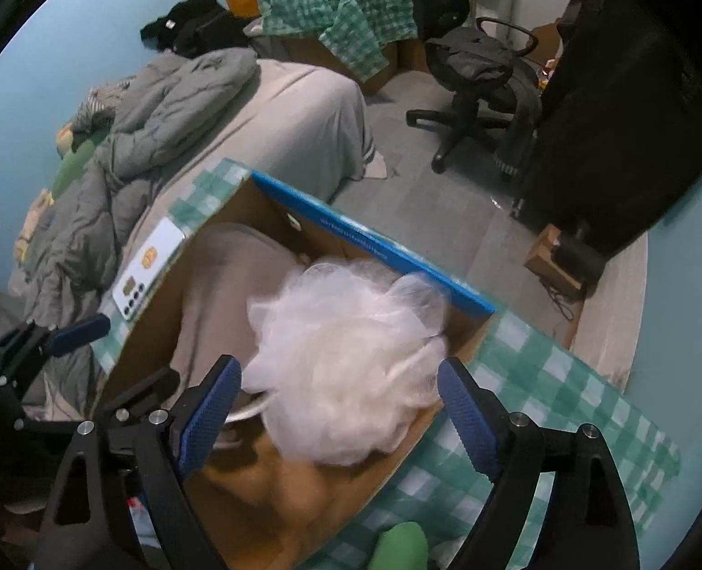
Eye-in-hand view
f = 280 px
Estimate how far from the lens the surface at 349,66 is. 109.1 centimetres.
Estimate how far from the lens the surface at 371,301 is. 18.0 centimetres.
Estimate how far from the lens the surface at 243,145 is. 75.4 centimetres.
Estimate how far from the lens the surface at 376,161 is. 121.4 centimetres.
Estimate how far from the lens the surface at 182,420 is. 6.8 centimetres.
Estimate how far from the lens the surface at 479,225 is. 106.3 centimetres.
